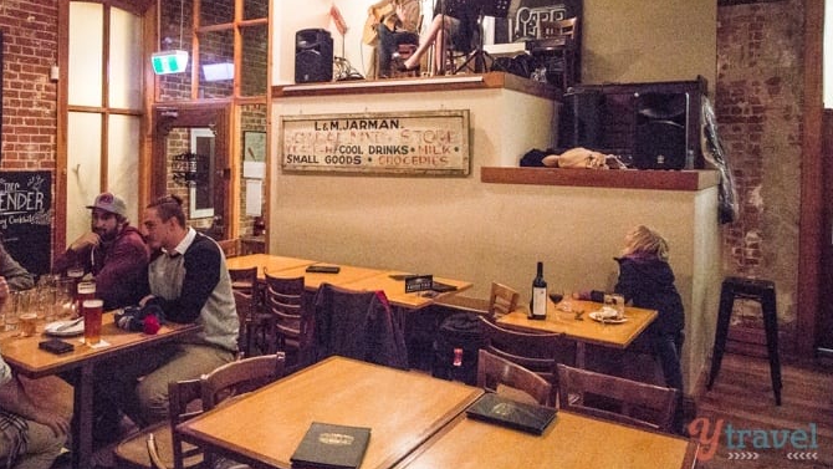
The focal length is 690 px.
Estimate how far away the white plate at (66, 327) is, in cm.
309.4
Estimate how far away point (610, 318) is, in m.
3.576
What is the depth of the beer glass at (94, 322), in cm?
296.3
